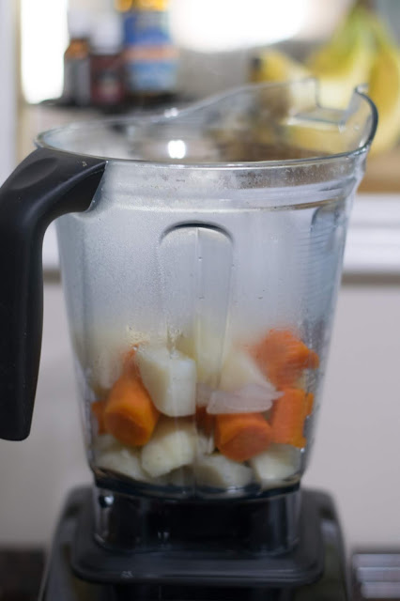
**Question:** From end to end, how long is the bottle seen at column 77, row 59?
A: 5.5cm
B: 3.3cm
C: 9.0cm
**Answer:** C

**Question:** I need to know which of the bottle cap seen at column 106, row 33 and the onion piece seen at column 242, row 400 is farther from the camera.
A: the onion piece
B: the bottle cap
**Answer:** B

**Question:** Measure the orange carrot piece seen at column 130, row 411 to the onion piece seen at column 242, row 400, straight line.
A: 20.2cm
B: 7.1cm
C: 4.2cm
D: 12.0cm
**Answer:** B

